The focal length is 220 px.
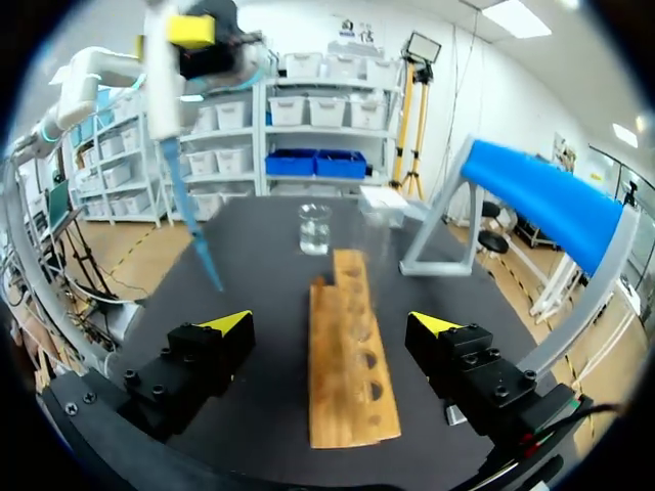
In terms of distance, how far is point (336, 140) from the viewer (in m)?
2.134

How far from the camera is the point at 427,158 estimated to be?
219.6cm

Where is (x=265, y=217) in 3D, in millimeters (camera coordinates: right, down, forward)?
(-181, -58, 571)

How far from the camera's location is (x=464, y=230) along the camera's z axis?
231.3 cm

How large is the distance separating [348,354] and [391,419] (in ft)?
0.232

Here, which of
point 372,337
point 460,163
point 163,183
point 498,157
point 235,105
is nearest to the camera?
point 372,337

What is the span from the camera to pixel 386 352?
0.826 feet

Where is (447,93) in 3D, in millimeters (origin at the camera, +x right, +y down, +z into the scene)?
(1319, -1649, 1783)

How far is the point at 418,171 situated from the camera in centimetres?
228.3

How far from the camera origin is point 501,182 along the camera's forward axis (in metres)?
0.196

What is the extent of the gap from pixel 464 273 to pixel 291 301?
349 mm

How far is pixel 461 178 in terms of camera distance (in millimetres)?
290

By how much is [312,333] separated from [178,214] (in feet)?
8.005

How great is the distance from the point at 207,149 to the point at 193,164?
19.22 inches

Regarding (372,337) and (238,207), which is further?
(238,207)

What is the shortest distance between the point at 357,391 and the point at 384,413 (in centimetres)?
2.9

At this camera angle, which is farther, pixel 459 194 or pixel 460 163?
pixel 459 194

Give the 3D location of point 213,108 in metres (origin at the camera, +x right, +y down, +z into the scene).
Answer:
(-1.058, -1.158, 1.461)

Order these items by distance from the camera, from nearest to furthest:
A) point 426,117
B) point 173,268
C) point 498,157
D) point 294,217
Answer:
1. point 498,157
2. point 173,268
3. point 294,217
4. point 426,117

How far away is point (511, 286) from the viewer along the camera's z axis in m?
1.438

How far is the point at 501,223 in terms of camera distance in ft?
6.735

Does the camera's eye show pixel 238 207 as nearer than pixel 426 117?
Yes

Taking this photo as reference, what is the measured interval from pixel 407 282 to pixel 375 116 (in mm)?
1546
